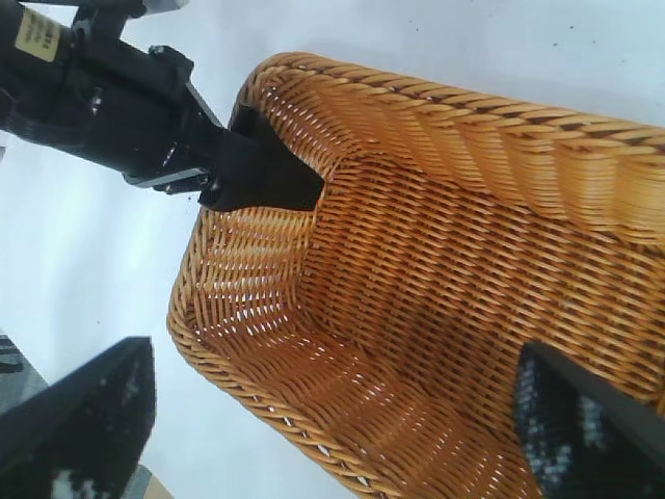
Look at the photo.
Work out how much farther the point at (79, 281) lies from the camera than the point at (97, 419) does. Report lengths in centimeters. No need to be exact. Reply in plain English. Answer: It's 42 cm deeper.
Please tell me the depth of the point at (345, 250) as seen from the camera. Report lengths in centimeters. No need to be exact. Reply in plain English. Answer: 35 cm from the camera.
whats closer to the camera the point at (374, 86) or the point at (164, 343)
Reply in plain English. Answer: It's the point at (374, 86).
What's the range from the camera to the point at (517, 323) (centimeters)? No need to be exact. Reply in plain English. Answer: Depth: 29 cm.
How far does the point at (397, 30) lie from the point of view of this shot (centimeters)? No need to be exact. Reply in plain English. Answer: About 34 cm from the camera.
Kindly provide the distance between the point at (79, 281) and the point at (164, 343). Report lengths in centimeters. No need to be exact. Reply in plain English. Answer: Roughly 13 cm in a straight line.
